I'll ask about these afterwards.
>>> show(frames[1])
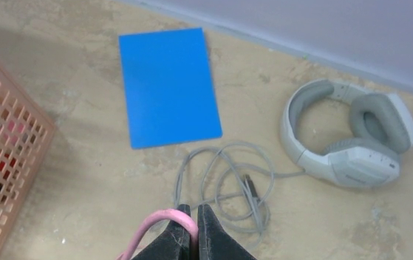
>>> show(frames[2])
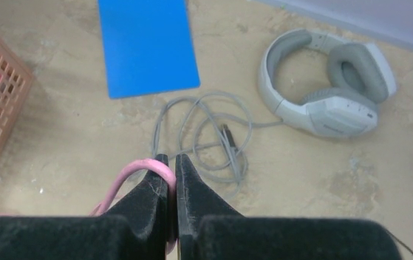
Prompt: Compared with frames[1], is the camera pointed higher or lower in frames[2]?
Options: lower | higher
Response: lower

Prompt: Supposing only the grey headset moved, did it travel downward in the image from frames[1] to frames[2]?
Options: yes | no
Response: no

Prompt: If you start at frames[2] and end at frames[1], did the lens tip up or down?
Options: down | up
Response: up

